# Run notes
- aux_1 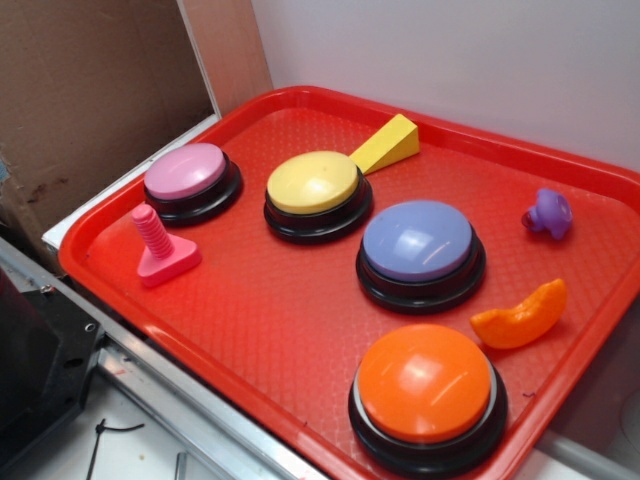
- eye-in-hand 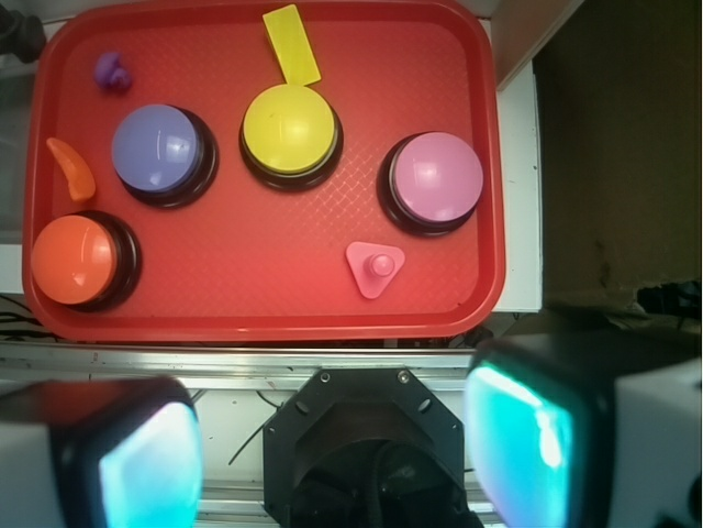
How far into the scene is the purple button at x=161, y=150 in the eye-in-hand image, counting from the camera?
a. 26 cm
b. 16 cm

a

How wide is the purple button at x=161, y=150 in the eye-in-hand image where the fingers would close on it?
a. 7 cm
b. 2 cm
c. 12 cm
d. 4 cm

a

